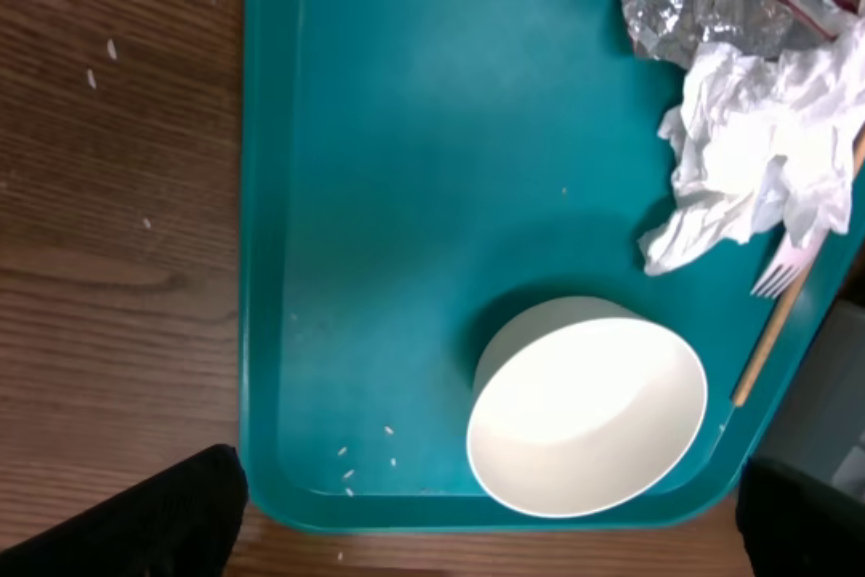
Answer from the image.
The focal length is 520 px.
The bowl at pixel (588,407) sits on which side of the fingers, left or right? Right
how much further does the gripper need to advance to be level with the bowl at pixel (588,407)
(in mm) About 170 mm
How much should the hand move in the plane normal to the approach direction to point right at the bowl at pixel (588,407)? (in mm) Right: 55 mm, down: 122 mm
